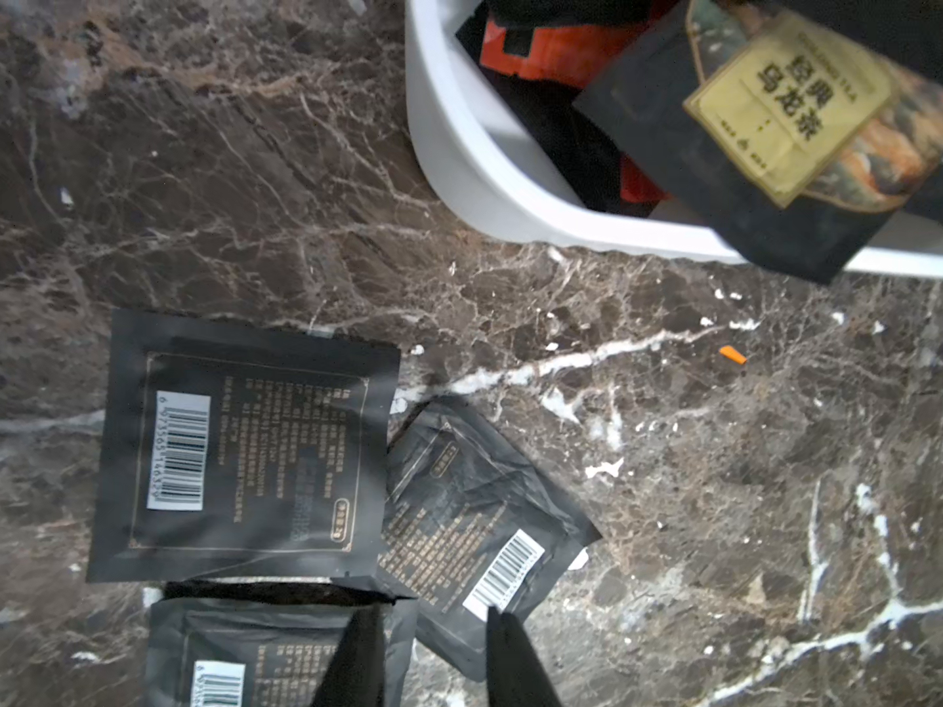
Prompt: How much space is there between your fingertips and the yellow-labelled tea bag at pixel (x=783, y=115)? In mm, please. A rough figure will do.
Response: ~150 millimeters

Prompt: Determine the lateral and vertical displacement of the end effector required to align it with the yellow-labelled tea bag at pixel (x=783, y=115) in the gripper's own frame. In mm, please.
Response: right 91 millimeters; up 94 millimeters

